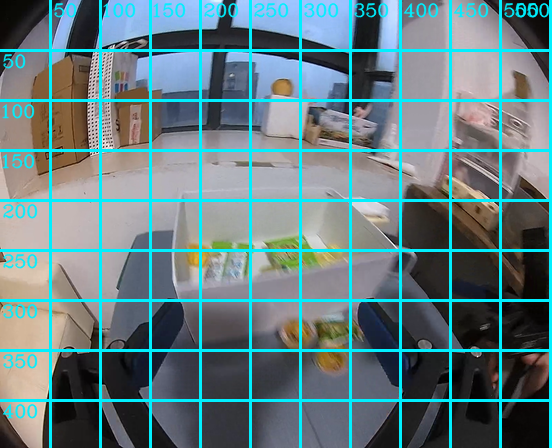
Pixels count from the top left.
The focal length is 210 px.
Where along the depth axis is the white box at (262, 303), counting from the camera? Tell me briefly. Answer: Depth: 22.0 cm.
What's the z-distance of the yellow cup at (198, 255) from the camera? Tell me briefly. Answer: Depth: 34.6 cm.
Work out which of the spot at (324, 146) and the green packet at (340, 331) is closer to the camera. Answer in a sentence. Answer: The green packet at (340, 331) is closer.
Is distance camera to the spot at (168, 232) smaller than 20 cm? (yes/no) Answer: No.
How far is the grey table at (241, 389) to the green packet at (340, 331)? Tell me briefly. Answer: Best guess: 14.4 cm.
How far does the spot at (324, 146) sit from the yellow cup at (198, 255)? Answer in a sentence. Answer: I get 68.7 cm.
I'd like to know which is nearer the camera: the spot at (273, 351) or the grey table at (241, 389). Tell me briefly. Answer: Closer: the grey table at (241, 389)
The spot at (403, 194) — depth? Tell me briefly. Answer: Estimated at 65.6 cm.
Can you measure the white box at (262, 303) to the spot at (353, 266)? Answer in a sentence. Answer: The distance is about 11.2 cm.
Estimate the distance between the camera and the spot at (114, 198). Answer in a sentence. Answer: I'd estimate 39.7 cm.
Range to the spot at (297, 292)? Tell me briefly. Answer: 22.6 cm from the camera.
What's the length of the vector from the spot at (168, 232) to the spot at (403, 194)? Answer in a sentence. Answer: The distance is about 75.6 cm.
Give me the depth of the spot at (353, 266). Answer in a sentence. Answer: The depth is 23.2 cm.
